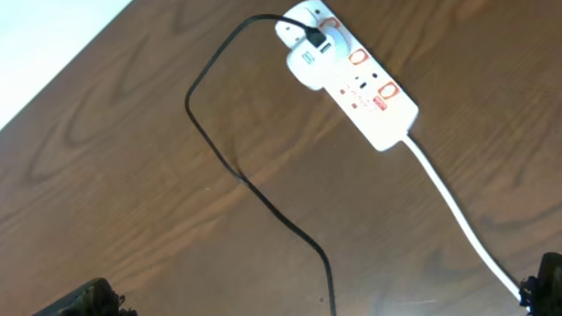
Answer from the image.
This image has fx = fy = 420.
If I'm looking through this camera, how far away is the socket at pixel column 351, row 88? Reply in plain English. The distance between the lens and the socket at pixel column 351, row 88 is 46.9 cm.
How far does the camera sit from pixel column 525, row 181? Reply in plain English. Relative to the camera, pixel column 525, row 181 sits at a depth of 41.5 cm.
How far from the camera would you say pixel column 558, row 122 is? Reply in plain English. The z-distance from the camera to pixel column 558, row 122 is 40.9 cm.
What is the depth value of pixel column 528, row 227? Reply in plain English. The estimated depth of pixel column 528, row 227 from the camera is 41.1 cm.
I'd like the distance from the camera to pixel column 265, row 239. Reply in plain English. Pixel column 265, row 239 appears at a camera distance of 51.6 cm.
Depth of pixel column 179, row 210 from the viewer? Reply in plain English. From the lens, pixel column 179, row 210 is about 56.5 cm away.
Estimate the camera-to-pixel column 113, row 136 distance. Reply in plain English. From the viewpoint of this photo, pixel column 113, row 136 is 61.8 cm away.
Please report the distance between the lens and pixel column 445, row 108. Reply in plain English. The distance between the lens and pixel column 445, row 108 is 45.2 cm.
